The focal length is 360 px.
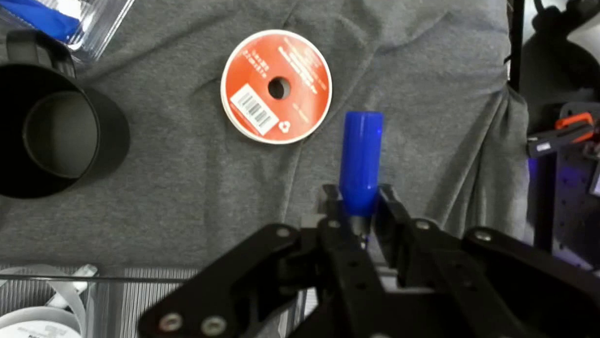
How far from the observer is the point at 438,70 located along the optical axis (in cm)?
38.0

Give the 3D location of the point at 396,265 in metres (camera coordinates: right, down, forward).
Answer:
(0.038, 0.038, 0.142)

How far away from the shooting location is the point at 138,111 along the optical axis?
1.046 ft

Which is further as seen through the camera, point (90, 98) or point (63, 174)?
point (63, 174)

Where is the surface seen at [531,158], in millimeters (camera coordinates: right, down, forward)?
(264, -12, 413)

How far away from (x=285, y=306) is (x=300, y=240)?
0.073ft

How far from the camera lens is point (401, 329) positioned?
74mm

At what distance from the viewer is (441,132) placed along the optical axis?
0.385 meters

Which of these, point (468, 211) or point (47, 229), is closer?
point (47, 229)

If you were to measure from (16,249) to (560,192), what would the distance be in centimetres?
56.0

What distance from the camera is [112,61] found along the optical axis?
30.8 cm

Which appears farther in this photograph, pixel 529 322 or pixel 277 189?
pixel 277 189

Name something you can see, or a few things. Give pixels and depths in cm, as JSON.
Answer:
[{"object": "red spool", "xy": [301, 67], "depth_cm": 32.5}, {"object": "counter", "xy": [178, 199], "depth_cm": 33.1}, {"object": "blue marker", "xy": [362, 160], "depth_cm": 16.2}, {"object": "black mug", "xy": [113, 135], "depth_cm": 26.2}]

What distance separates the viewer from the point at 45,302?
302 millimetres

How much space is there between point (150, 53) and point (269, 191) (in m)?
0.164

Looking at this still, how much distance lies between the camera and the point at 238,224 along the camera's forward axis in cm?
34.4

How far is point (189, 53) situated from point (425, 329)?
0.307m

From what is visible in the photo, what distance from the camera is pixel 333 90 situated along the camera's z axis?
35.4 centimetres
